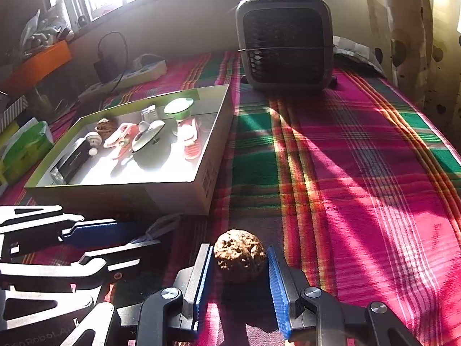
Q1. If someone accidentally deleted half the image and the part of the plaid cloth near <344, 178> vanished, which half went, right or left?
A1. Right.

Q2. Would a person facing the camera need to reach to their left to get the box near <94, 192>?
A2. No.

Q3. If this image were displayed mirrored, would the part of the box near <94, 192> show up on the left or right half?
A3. Right.

